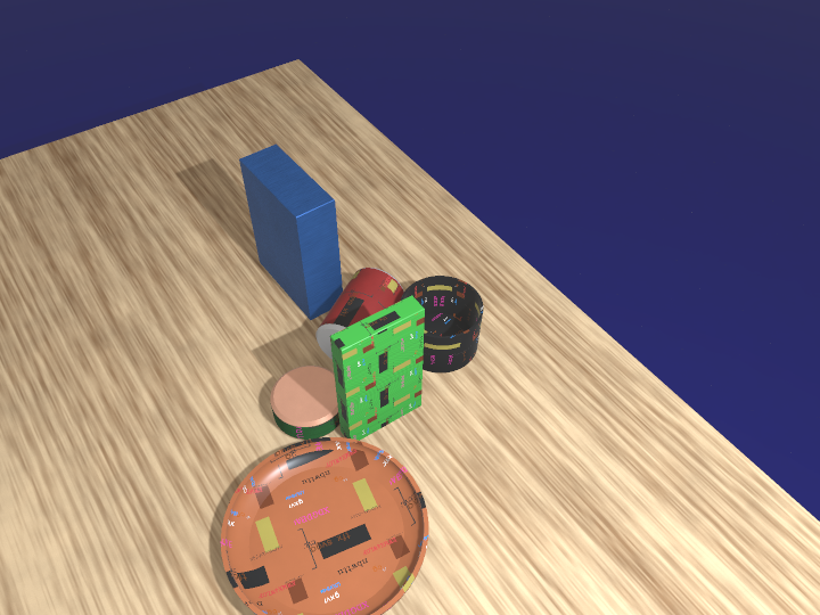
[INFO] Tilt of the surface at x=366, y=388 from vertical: 0°
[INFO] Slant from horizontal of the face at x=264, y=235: 90°
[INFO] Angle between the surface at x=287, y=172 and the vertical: 90°
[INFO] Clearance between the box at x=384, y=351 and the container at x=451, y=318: 4cm
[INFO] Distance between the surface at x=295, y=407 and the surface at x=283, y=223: 22cm
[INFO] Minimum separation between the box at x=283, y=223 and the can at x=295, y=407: 10cm
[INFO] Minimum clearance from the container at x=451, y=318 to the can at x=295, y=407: 9cm
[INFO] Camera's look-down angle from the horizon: 48°
